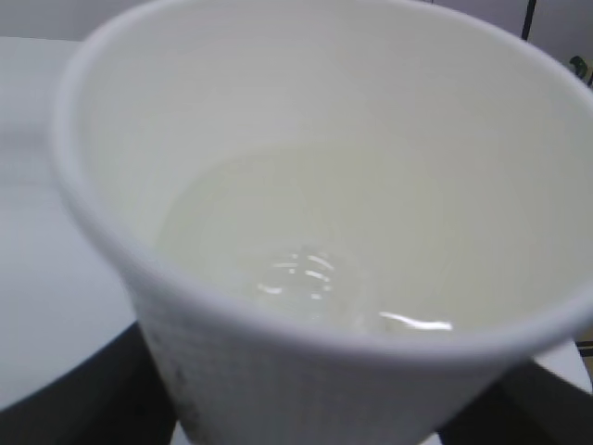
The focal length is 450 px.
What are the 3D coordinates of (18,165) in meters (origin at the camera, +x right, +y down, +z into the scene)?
(-0.206, -0.031, 0.342)

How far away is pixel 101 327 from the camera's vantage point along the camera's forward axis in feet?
0.767

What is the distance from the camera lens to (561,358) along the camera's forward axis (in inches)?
8.92

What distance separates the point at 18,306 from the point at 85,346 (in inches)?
1.95

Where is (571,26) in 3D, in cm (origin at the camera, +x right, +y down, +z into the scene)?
(55.5, -36.5, 92.8)

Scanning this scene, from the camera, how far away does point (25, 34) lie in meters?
0.544

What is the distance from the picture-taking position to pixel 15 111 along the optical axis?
40.5 centimetres

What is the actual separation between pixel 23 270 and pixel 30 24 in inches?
15.96

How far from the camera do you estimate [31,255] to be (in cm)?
27.1

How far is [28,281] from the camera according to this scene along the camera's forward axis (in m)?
0.256

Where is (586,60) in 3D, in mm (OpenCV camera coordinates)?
(617, -313, 980)

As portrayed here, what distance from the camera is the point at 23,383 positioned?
8.21 inches

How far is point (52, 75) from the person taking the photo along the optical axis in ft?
1.533

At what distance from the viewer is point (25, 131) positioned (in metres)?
0.381
